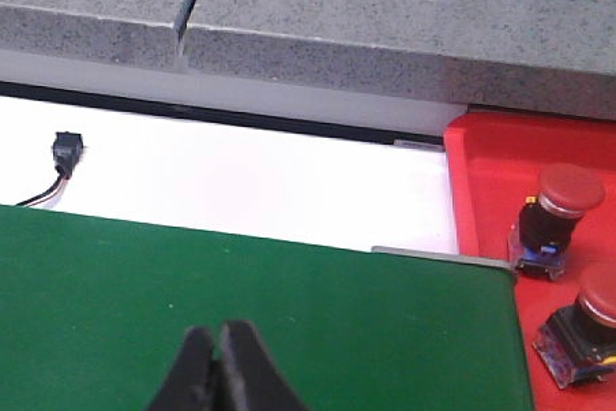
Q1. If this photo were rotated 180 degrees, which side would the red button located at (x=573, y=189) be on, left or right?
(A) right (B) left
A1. (B) left

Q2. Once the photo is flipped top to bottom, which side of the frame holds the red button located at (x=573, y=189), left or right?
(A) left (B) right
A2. (B) right

